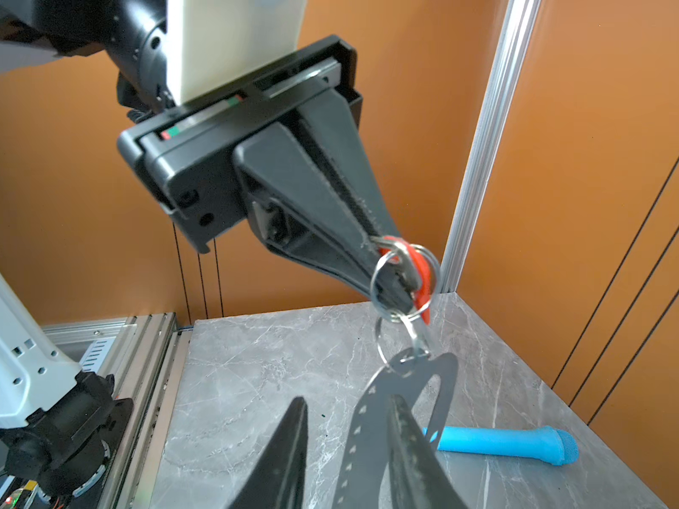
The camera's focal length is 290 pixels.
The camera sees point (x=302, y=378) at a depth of fifty-five centimetres.
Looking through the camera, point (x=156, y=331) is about sixty-two centimetres away.
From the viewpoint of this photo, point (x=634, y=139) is forty-two centimetres away.
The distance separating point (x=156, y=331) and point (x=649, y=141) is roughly ninety-three centimetres.
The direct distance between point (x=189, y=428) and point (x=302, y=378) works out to nineteen centimetres.
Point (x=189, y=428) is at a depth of forty-six centimetres.
